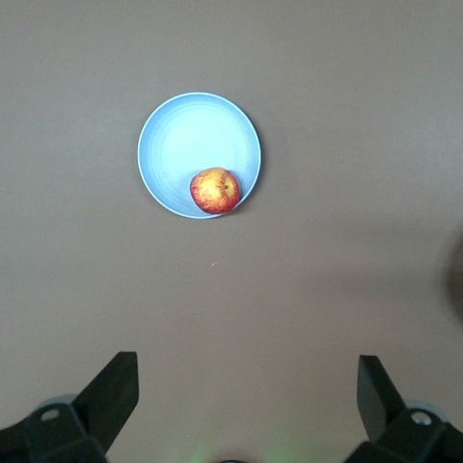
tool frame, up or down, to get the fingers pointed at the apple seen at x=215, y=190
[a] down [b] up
b

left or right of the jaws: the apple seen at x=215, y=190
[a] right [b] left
b

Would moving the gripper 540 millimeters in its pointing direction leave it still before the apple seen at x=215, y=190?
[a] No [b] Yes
a

